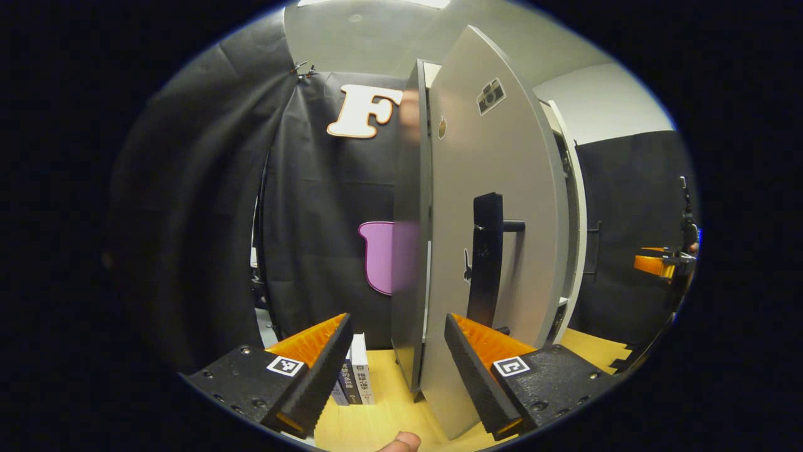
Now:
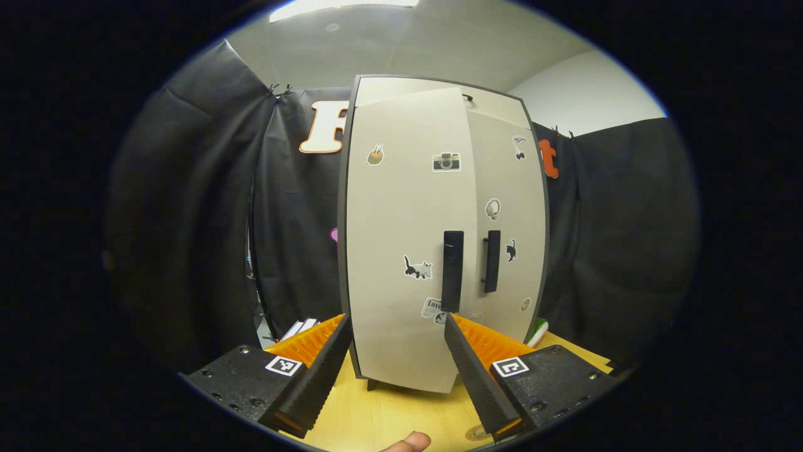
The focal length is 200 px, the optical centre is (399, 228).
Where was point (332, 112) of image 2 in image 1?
[364, 97]
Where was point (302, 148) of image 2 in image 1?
[330, 130]
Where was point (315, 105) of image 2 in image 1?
[344, 88]
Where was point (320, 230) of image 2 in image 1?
[345, 225]
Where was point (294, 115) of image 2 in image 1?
[320, 96]
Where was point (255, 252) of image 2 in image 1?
[263, 249]
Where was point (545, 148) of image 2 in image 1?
hidden
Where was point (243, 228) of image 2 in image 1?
[250, 219]
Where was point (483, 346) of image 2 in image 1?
on the gripper
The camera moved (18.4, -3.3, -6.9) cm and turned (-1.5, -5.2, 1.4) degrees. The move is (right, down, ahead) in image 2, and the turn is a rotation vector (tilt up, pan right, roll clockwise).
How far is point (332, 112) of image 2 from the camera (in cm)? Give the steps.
Match in image 1: (364, 97)
Lens distortion: too large to triangulate
Depth ≈ 66.5 cm
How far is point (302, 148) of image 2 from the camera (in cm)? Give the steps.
Match in image 1: (330, 130)
Lens distortion: too large to triangulate
Depth ≈ 66.2 cm
